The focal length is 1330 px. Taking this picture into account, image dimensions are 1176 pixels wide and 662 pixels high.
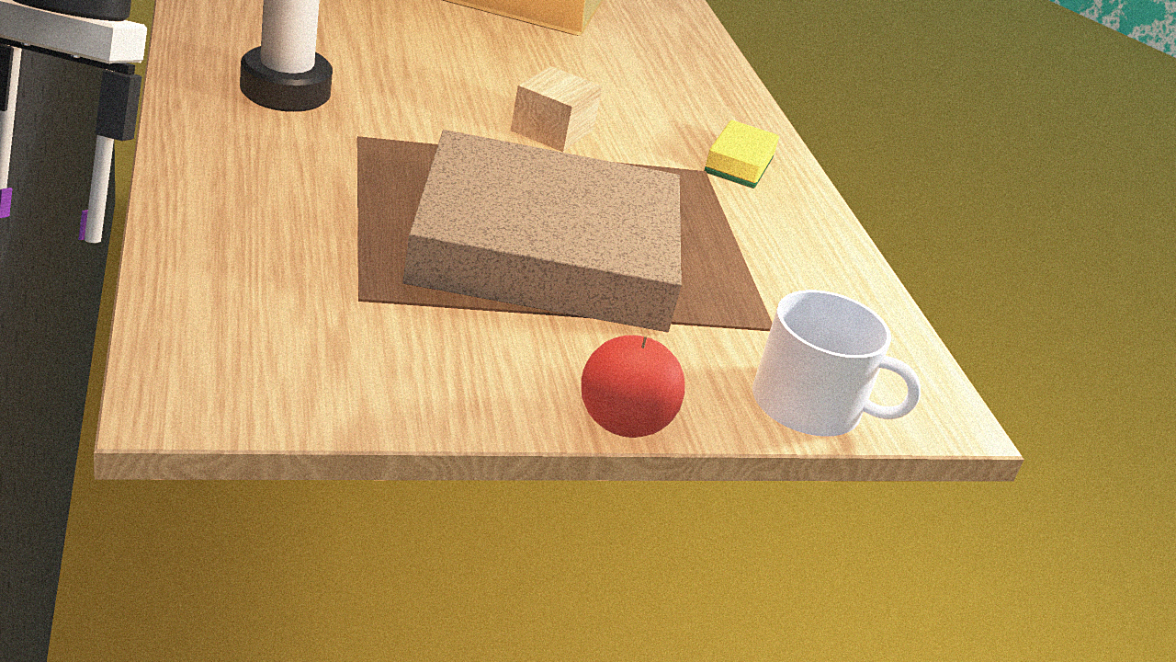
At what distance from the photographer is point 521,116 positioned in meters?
1.374

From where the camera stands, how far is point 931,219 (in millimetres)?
2790

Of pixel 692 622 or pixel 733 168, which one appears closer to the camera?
pixel 733 168

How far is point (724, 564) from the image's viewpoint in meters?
1.812

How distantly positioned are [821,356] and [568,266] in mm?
223

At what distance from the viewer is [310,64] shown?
133.5cm

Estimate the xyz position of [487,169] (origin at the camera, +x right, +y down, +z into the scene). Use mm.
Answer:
(-90, -145, 1199)

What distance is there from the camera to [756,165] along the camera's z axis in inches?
53.87

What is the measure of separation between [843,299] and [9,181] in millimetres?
690

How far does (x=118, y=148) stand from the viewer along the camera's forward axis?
94.91 inches

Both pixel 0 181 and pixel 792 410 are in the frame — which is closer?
pixel 0 181

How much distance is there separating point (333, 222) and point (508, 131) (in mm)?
278

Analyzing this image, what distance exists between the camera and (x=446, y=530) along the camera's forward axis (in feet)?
5.788

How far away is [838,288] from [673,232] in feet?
0.600

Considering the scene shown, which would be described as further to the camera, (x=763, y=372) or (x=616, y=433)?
(x=763, y=372)

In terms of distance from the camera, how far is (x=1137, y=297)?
2.676 metres

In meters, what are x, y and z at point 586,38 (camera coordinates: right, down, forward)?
(-0.002, -0.358, 1.633)

